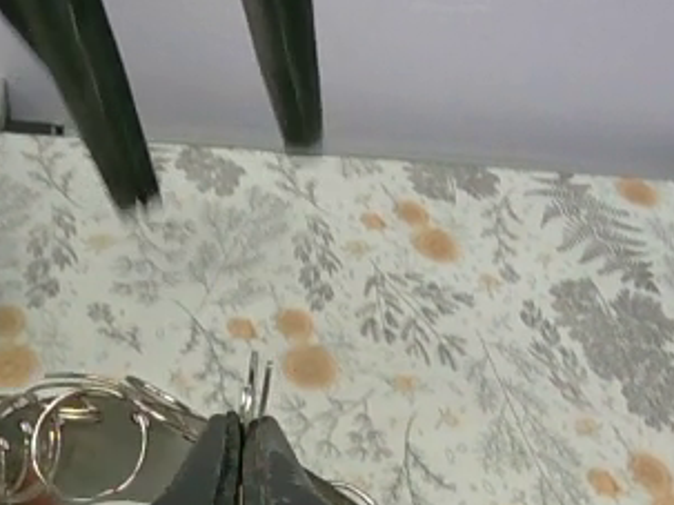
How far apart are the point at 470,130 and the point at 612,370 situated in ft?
1.03

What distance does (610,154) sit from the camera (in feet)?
3.07

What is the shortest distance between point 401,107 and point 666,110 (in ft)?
0.88

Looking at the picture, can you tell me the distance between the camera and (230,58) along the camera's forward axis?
0.79 metres

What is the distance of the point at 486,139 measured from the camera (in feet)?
2.94

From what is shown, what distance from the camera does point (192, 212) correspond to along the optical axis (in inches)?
27.38

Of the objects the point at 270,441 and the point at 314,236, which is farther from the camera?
the point at 314,236

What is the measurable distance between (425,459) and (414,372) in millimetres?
74

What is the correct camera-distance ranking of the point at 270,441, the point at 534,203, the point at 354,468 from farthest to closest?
1. the point at 534,203
2. the point at 354,468
3. the point at 270,441

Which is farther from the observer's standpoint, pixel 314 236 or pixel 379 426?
pixel 314 236

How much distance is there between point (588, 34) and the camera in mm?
834

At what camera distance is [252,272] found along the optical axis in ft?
2.16

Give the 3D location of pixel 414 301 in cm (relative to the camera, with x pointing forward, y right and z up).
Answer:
(67.5, 5.8, -3.8)

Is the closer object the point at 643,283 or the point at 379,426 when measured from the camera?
the point at 379,426

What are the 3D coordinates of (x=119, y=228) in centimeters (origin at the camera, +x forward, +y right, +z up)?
(66.1, -16.8, 1.9)

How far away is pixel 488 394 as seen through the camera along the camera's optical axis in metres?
0.62

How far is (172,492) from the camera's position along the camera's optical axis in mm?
104

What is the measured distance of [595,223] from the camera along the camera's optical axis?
31.51 inches

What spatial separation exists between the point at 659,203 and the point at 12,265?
58.4cm

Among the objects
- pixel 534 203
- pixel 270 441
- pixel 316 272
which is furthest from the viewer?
pixel 534 203

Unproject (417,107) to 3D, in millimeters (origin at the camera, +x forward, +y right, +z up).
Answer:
(861, 75, 137)

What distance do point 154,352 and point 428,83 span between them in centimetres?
40.3

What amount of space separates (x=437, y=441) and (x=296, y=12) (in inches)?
19.32
